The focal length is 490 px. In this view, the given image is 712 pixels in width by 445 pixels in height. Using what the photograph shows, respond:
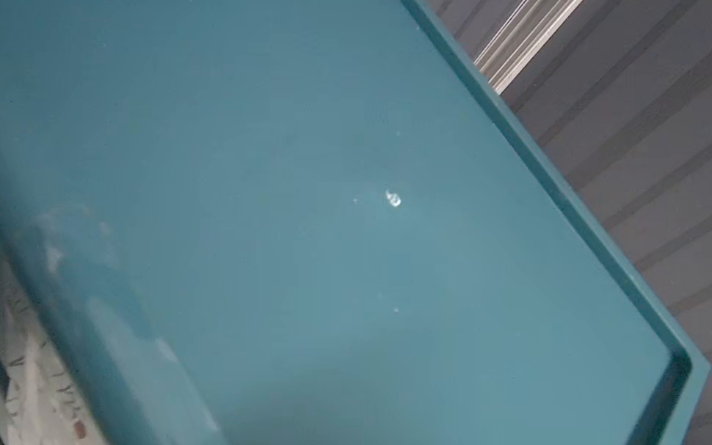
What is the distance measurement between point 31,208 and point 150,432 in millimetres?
41

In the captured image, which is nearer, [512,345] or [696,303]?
[512,345]

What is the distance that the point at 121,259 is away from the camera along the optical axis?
8.1 cm

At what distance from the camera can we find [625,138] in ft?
1.934

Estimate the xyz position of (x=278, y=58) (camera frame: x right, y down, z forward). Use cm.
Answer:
(-2.3, -4.3, 15.0)

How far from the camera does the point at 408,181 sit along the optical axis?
151 mm

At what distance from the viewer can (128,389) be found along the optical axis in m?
0.069

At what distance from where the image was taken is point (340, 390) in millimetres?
97

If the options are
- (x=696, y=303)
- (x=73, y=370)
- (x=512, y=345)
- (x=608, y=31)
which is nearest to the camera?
(x=73, y=370)

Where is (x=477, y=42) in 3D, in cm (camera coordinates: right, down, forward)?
(14.5, -20.0, 66.3)

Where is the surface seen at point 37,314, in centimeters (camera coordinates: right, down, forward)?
(-5.1, 1.4, 7.4)

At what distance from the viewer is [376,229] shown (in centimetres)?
13.2

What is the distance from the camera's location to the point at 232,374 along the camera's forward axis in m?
0.087

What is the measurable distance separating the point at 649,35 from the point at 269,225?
0.582 meters

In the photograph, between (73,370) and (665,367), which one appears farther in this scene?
(665,367)

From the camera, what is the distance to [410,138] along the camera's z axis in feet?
0.538

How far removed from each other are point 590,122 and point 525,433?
1.850 ft

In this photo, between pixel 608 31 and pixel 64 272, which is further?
pixel 608 31

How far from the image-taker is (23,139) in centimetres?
8.6

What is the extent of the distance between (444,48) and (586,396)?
13.3 cm

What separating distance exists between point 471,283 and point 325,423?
65 millimetres

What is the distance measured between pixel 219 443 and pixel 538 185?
0.160m

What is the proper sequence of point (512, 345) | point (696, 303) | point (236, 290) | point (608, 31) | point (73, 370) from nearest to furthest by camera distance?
point (73, 370)
point (236, 290)
point (512, 345)
point (696, 303)
point (608, 31)
